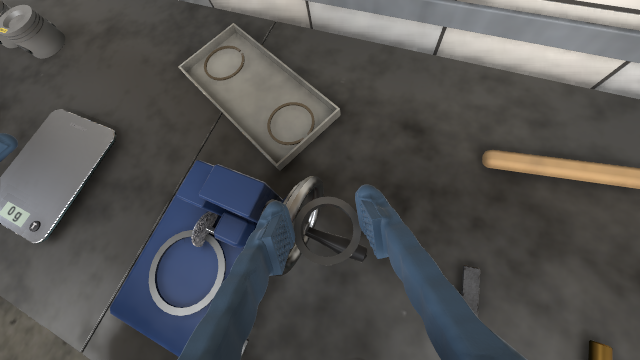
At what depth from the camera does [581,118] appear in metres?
0.385

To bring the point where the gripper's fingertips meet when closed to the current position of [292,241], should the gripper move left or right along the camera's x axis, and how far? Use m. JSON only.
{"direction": "left", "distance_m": 0.021}

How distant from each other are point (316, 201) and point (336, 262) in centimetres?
4.3

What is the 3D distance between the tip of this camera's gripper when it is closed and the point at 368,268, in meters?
0.216

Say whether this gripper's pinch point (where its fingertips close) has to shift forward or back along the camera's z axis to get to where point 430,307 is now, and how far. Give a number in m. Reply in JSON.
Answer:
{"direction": "back", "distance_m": 0.091}

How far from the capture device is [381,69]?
1.505 ft

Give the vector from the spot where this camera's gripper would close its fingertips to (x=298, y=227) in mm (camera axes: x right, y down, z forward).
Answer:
(-18, 8, 3)

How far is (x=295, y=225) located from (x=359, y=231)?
0.143 ft

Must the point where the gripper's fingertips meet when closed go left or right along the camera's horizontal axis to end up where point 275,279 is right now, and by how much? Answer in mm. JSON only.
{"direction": "left", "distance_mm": 66}

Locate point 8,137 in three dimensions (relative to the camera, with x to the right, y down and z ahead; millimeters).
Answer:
(-252, -34, 210)

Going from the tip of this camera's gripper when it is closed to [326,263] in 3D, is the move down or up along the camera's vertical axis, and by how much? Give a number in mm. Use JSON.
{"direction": "down", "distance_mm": 30}

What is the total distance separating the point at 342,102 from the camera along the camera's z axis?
44.7 centimetres

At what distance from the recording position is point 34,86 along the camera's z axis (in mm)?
561

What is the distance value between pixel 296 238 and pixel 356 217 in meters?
0.043

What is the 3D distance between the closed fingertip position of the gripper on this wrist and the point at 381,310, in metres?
0.232

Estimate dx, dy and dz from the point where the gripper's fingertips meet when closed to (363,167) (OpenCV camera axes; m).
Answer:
(0.065, -0.044, 0.229)

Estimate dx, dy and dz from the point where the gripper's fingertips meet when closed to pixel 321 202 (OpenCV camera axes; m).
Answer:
(-0.002, -0.008, 0.007)

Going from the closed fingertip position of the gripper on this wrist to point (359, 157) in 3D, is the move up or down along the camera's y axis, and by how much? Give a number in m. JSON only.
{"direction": "up", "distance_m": 0.060}

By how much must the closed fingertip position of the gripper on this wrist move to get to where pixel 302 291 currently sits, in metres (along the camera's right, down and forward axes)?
(-0.027, 0.130, 0.183)

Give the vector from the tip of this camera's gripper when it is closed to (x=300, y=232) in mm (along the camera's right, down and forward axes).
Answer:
(-16, 12, 2)
